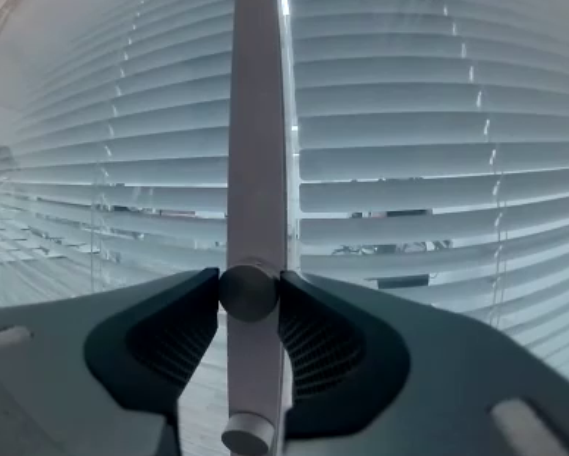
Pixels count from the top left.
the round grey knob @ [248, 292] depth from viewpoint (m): 0.112
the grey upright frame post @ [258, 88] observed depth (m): 0.104
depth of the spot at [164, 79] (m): 0.155
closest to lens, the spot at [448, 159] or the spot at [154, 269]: spot at [448, 159]
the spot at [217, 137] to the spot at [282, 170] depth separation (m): 0.039
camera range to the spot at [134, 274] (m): 0.180
